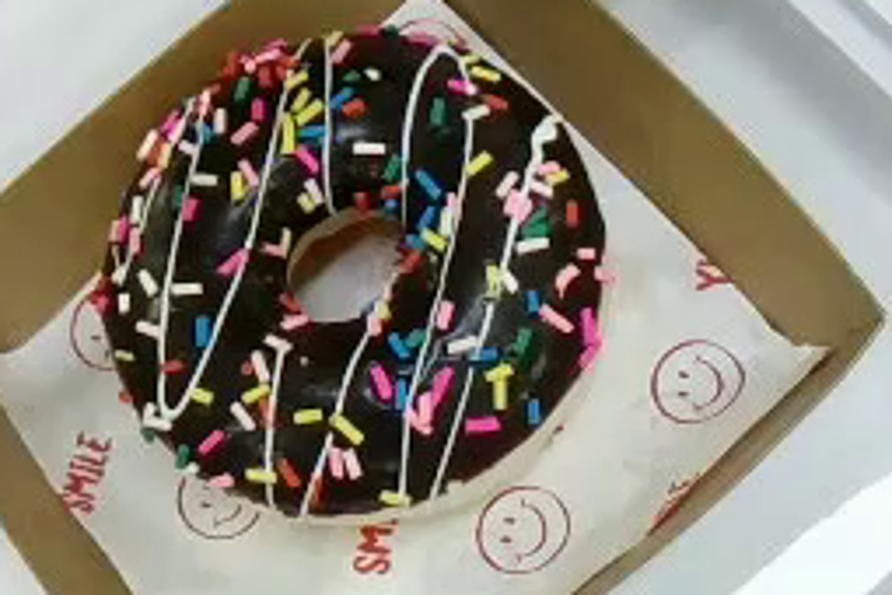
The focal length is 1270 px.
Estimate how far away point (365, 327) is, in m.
0.212
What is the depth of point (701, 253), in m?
0.237
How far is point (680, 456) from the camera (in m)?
0.230
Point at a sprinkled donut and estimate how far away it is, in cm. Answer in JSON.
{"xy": [365, 414], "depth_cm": 20.8}
